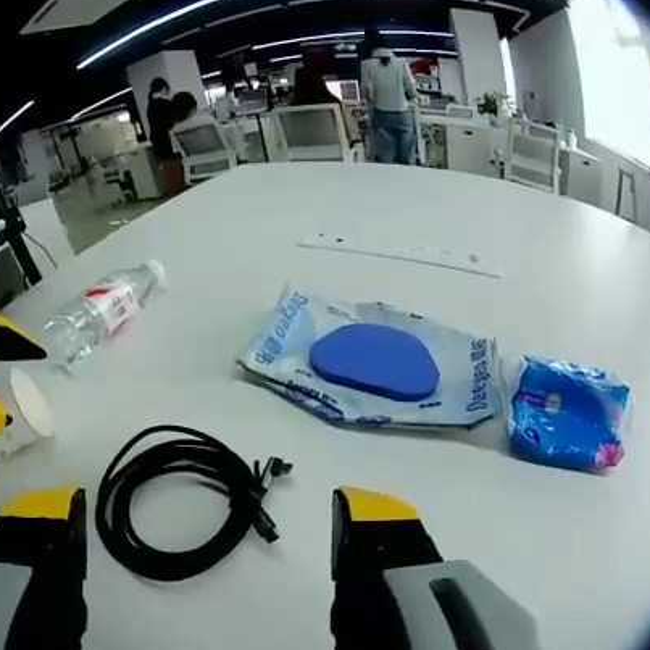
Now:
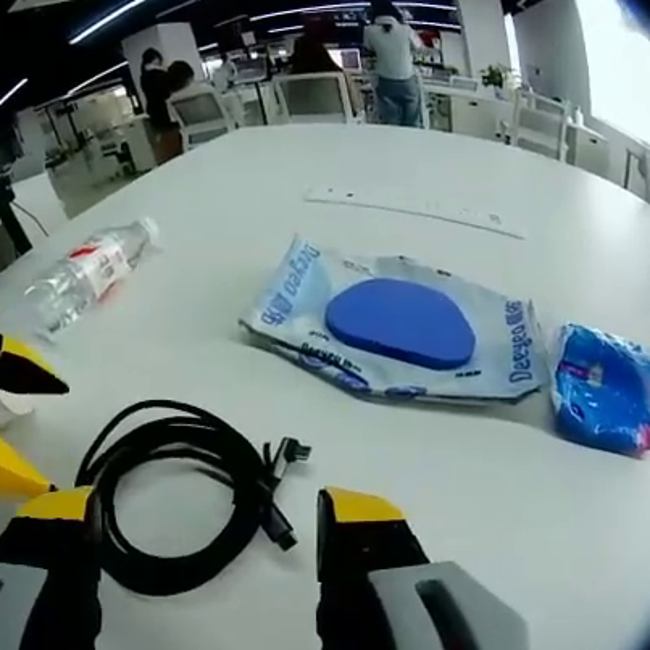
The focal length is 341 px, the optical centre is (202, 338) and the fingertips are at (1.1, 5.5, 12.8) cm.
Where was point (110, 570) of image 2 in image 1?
[125, 562]
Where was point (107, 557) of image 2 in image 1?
[120, 551]
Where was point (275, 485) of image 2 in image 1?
[263, 493]
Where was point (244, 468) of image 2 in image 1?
[238, 481]
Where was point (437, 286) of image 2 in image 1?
[409, 329]
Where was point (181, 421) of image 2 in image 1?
[185, 443]
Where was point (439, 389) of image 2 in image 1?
[403, 418]
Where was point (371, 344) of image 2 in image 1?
[347, 380]
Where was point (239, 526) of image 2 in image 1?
[234, 526]
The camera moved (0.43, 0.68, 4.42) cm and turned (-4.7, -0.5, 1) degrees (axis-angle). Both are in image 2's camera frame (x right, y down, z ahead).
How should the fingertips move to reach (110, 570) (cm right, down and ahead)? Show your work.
Same point in image 1: (125, 562)
Lens distortion: noticeable, but triangulation still works here
Corrected for the turn = (125, 562) rotated by (4.7, 0.5, -1) degrees = (135, 525)
Disparity in y = 525 - 570 = -45 px
Pixels from centre = 525 - 338 = 187 px
Depth = (focal length × move down - pixels from centre × move ahead) / disparity = (341 × 0.68 - 187 × 4.42) / (-45) = (231.88 - 826.54) / (-45) = -594.66 / (-45) = 13.2 cm
Right of the camera ≈ -4.5 cm
Down from the camera ≈ 11.2 cm
Offset = (right, down, depth) - fingertips = (-4.5, 11.2, 13.2) - (1.1, 5.5, 12.8) = (-5.6, 5.7, 0.4) cm
Between the fingers? no
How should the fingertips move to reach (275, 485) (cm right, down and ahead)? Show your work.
Same point in image 1: (263, 493)
Lens distortion: too large to triangulate
Estimated depth ≈ 15.1 cm
Right of the camera ≈ 3.5 cm
Down from the camera ≈ 7.1 cm
Offset = (right, down, depth) - fingertips = (3.5, 7.1, 15.1) - (1.1, 5.5, 12.8) = (2.4, 1.6, 2.3) cm
Between the fingers? no
